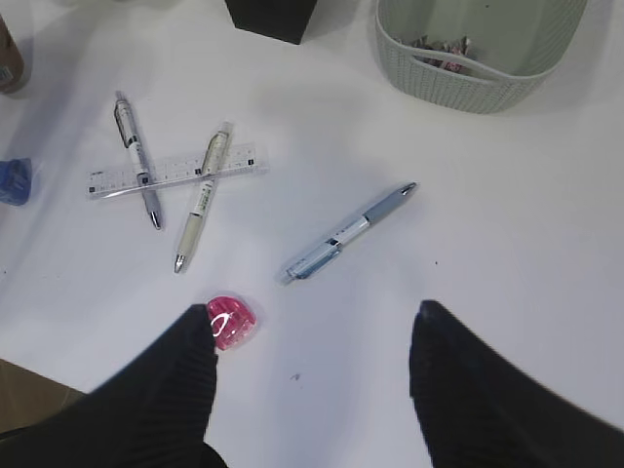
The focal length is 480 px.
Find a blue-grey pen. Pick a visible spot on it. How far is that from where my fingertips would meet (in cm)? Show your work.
Where the fingertips would meet: pixel (309, 315), depth ≈ 12.1 cm
Blue-grey pen: pixel (330, 249), depth ≈ 41.4 cm
Ahead = object depth − fingertip depth = 41.4 − 12.1 = 29.3 cm
Right of the fingertips ≈ 1.5 cm
Down from the fingertips ≈ 0.4 cm
Total distance = √(ahead² + right² + down²) = √(29.3² + 1.5² + 0.4²) = 29.3 cm
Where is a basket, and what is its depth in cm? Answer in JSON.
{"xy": [521, 39], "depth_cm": 45.5}
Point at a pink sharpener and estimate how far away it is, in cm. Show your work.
Location: (232, 321)
Opposite edges: (226, 296), (239, 343)
Span in pixels = √((239 − 226)² + (343 − 296)²) = 49 px
Physical span ≈ 4.1 cm
Distance = focal length × physical span / span in pixels = 480 × 4.1 / 49 = 40.2 cm
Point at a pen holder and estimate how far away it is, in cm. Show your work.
Location: (283, 19)
Opposite edges: (233, 22), (307, 22)
Span in pixels = 307 − 233 = 74 px
Physical span ≈ 7.5 cm
Distance = focal length × physical span / span in pixels = 480 × 7.5 / 74 = 48.6 cm
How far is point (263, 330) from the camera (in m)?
0.412
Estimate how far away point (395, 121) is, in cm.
45.0
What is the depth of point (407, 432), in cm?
38.2
